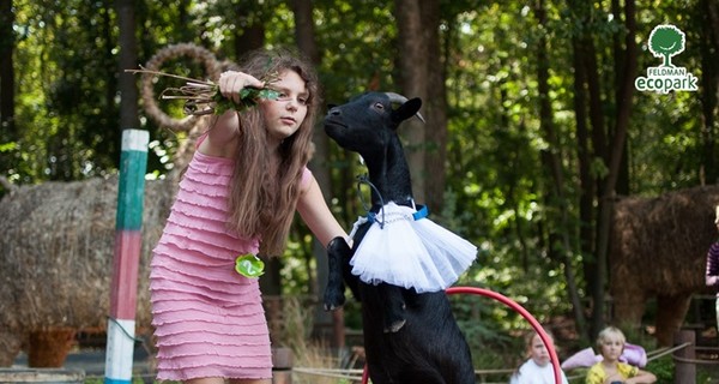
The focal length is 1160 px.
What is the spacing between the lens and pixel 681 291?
39.0 ft

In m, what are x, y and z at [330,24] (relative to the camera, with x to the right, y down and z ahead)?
(-0.43, -2.47, 17.22)

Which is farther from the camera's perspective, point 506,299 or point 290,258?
point 290,258

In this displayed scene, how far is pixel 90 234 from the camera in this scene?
8.73 metres

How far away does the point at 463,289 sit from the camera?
4.61 meters

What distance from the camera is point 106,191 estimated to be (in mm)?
8922

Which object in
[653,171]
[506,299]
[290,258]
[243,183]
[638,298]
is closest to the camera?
[243,183]

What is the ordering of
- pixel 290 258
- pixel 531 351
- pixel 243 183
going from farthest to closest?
pixel 290 258 → pixel 531 351 → pixel 243 183

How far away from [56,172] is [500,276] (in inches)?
263

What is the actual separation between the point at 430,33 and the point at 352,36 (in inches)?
187

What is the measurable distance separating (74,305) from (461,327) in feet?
15.1

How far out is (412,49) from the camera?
11172 mm

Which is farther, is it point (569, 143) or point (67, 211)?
point (569, 143)

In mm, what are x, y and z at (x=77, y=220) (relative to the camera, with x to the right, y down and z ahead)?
(-2128, 212, 8773)

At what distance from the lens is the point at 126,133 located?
4.53 m

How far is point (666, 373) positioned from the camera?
10148mm

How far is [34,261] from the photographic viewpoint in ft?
28.8

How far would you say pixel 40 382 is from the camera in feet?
18.7

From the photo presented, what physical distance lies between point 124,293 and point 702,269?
8.15 meters

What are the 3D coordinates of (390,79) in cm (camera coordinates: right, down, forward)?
(37, -135, 1405)

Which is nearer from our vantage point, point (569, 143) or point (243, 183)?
point (243, 183)

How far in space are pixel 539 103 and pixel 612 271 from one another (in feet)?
13.0

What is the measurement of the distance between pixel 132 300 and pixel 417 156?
6.75 meters
